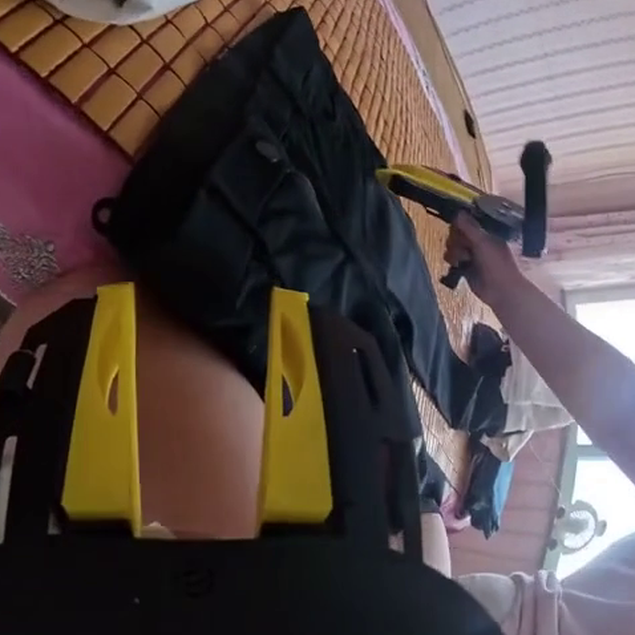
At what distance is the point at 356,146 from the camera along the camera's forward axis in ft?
1.702

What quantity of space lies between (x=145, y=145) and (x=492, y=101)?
2.891 meters

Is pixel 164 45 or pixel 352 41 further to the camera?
pixel 352 41

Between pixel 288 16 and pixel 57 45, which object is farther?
pixel 288 16

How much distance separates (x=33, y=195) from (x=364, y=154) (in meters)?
0.466

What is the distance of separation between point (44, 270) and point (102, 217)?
0.119 metres

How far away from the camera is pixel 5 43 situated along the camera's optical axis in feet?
0.460

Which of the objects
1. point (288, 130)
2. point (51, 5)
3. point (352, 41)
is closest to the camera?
point (51, 5)

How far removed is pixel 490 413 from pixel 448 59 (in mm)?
1910

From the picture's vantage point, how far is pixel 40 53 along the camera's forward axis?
0.161 metres

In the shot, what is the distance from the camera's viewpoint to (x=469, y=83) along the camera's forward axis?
2248mm

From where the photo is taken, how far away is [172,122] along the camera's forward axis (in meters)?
0.252

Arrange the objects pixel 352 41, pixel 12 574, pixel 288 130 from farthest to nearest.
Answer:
pixel 352 41, pixel 288 130, pixel 12 574

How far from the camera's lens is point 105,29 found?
0.660 ft

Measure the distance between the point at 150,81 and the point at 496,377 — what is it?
1306mm

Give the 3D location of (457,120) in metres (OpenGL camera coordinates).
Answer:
(0.728, 0.910, -1.627)

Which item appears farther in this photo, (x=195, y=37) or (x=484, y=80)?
(x=484, y=80)

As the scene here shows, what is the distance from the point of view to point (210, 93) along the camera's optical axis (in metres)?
0.285

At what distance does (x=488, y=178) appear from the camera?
7.693 ft

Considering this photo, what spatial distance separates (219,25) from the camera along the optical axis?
0.313 m

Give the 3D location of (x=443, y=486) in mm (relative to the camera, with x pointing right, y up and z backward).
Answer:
(375, -471, -1000)

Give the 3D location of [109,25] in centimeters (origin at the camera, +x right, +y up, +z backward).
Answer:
(-14.9, 23.3, -20.4)

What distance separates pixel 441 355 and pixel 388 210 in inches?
16.83
